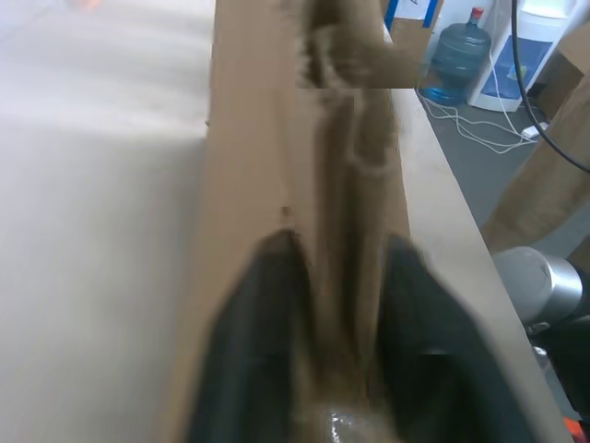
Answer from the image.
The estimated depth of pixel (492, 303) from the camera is 20 centimetres.
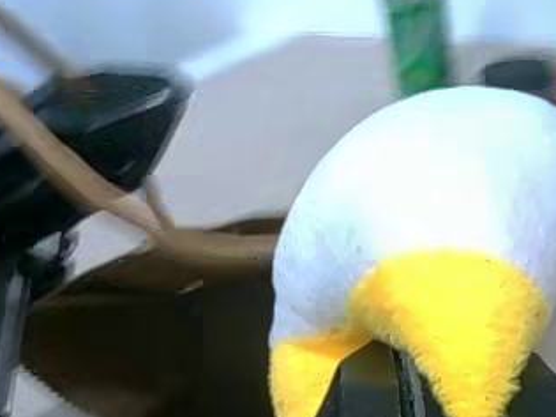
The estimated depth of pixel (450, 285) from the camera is 7 centimetres.
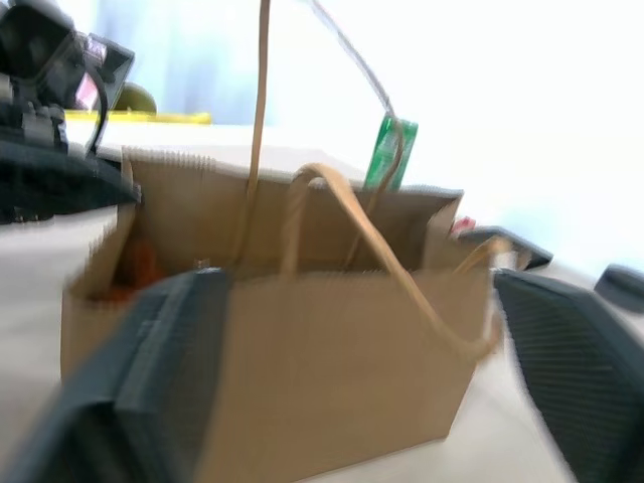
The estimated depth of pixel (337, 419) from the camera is 20 centimetres.
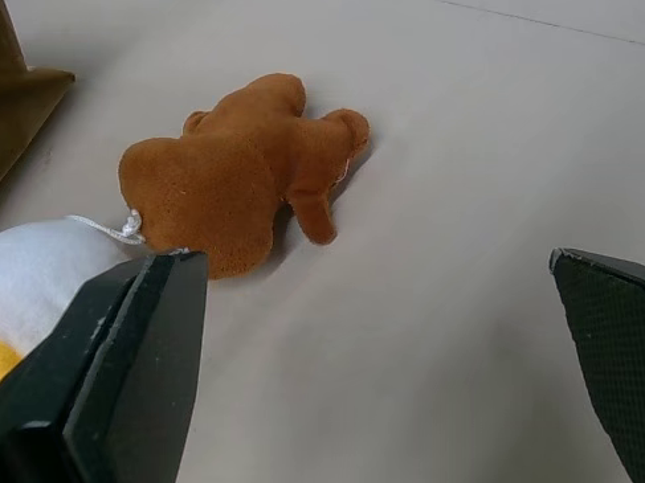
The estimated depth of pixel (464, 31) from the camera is 27 centimetres.
